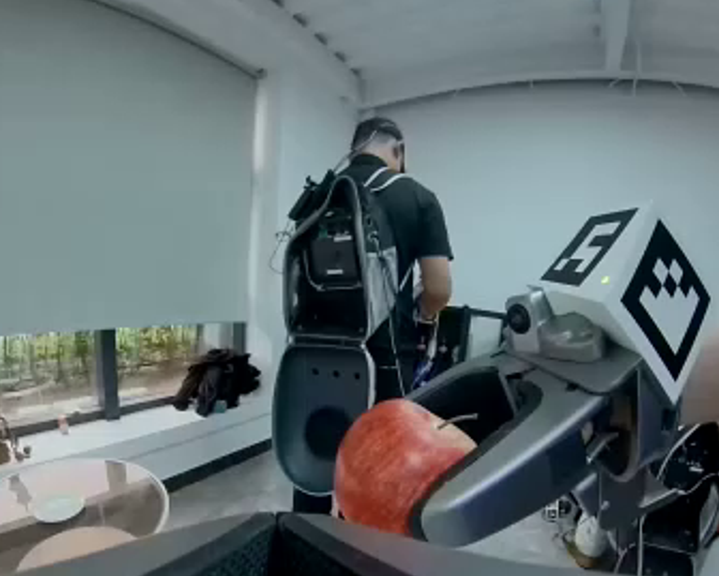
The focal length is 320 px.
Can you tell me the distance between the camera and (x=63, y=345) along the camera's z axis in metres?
1.248

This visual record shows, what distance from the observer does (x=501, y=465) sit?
0.107 meters

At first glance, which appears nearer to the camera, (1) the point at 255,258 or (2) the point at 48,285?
(2) the point at 48,285

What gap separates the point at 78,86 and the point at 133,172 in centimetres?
55.1

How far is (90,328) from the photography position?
4.100 feet

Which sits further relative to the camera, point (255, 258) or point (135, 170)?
point (255, 258)

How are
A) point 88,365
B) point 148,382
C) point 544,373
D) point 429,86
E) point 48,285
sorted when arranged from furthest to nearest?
point 429,86, point 148,382, point 88,365, point 48,285, point 544,373

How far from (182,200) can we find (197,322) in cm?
76.4

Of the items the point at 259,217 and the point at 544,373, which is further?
the point at 259,217

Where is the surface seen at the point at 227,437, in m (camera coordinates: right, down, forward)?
(-0.819, 0.949, 1.782)

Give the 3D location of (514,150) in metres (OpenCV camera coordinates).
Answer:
(1.341, -1.187, 2.765)

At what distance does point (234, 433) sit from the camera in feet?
6.017

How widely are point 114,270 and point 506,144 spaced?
3.093m

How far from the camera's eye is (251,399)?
201.0 centimetres

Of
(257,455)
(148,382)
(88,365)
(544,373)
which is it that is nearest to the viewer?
(544,373)

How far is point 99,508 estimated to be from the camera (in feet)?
1.992

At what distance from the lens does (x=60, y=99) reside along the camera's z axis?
1.106 meters

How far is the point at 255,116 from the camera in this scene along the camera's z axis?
2288 millimetres

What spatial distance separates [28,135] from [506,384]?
1.921 m

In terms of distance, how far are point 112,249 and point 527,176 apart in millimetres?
3063

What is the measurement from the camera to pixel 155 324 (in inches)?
62.21

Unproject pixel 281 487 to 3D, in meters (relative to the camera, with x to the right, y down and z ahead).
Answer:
(-0.445, 1.232, 1.712)

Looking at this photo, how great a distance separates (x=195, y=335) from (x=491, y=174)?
2.733 meters
